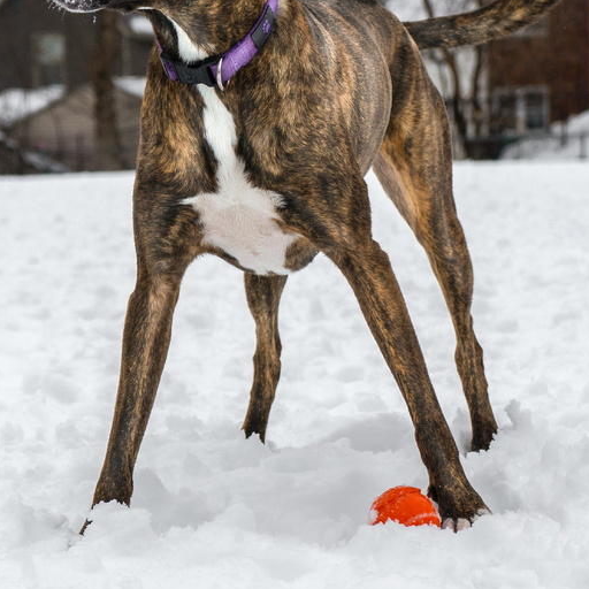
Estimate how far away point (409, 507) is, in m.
3.020
